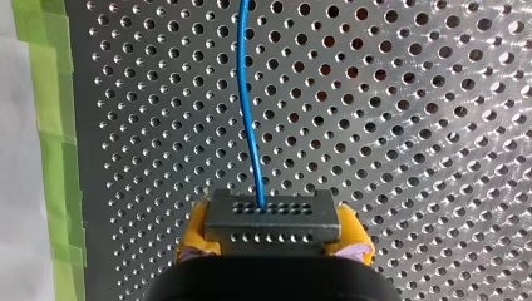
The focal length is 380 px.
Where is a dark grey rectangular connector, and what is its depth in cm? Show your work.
Position in the image: (285, 228)
Endpoints: (206, 222), (339, 223)
Size in the image = √((339 - 206)² + (223 - 222)²) = 133 px
Physical size ≈ 3.9 cm
Distance from the camera = focal length · physical size / size in the image = 380 · 3.9 / 133 = 11.1 cm
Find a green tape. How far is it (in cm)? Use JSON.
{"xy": [42, 20], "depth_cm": 31.4}
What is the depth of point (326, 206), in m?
0.119
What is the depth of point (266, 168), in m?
0.324
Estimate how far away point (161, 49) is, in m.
0.303
